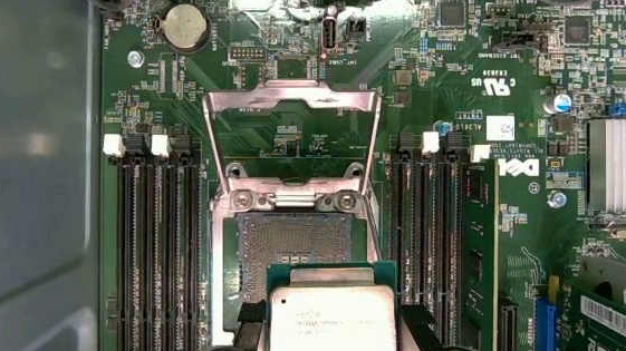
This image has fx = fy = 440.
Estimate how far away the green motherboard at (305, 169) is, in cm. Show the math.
Real size ≈ 22.3 cm
Edge pixels: (102, 169), (587, 169)
Size in pixels = 587 - 102 = 485 px
Depth = focal length · real size / size in pixels = 440 · 22.3 / 485 = 20.2 cm
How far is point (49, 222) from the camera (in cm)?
16.9
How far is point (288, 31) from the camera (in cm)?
20.3
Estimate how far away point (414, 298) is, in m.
0.200
